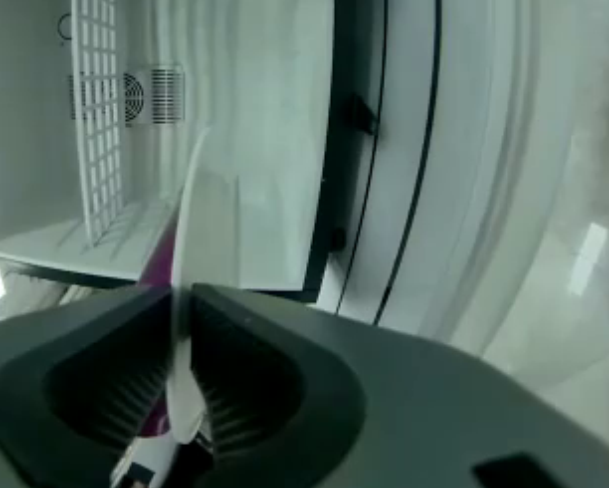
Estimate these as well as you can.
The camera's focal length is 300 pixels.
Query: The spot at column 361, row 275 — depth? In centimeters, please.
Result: I'd say 33.3 cm.
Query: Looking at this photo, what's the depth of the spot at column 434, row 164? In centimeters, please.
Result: I'd say 21.8 cm.
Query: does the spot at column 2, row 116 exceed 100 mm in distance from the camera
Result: yep
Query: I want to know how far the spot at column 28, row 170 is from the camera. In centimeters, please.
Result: Looks like 30.0 cm.
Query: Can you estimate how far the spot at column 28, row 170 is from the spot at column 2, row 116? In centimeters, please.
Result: Close to 9.3 cm.
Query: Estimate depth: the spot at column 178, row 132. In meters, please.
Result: Depth: 0.423 m.
